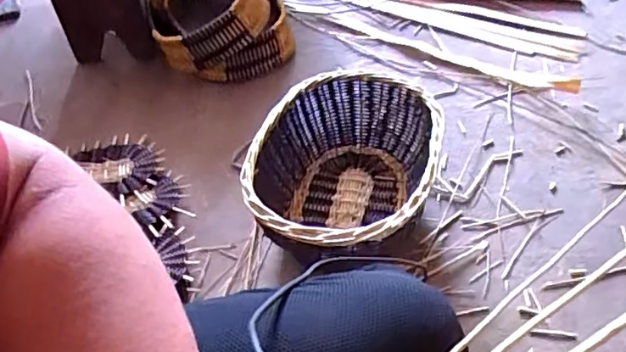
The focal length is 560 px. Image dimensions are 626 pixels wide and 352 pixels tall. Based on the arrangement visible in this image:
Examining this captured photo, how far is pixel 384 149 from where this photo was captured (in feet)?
3.764

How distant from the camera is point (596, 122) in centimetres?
121.4

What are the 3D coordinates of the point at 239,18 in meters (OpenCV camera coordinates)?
(-0.168, -0.367, 1.295)

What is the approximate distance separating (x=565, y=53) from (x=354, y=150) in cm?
66.1

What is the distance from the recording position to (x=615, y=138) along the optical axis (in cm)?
117.8

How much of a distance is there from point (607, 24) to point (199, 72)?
112.2cm

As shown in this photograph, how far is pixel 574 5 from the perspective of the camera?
1500 mm

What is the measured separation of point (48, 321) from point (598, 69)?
142.6cm

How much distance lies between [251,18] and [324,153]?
392 mm

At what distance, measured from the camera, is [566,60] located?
137.5cm

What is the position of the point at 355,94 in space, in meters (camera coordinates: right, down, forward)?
(0.088, -0.164, 1.109)

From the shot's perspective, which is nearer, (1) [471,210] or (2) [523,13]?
(1) [471,210]

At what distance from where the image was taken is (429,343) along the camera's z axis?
0.419 m

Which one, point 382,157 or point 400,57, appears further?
point 400,57

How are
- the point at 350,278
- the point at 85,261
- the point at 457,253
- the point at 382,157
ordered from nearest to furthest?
the point at 85,261 < the point at 350,278 < the point at 457,253 < the point at 382,157

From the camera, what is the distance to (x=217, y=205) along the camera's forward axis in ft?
3.700

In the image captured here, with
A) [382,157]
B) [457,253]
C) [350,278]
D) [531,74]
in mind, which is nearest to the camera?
[350,278]

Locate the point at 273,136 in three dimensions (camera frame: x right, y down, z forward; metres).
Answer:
(-0.070, -0.072, 1.027)

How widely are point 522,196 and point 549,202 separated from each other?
51 mm

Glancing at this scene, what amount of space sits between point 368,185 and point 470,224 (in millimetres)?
211

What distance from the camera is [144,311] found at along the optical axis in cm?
27.0

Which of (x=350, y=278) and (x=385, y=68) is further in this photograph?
(x=385, y=68)

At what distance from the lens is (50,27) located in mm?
1709
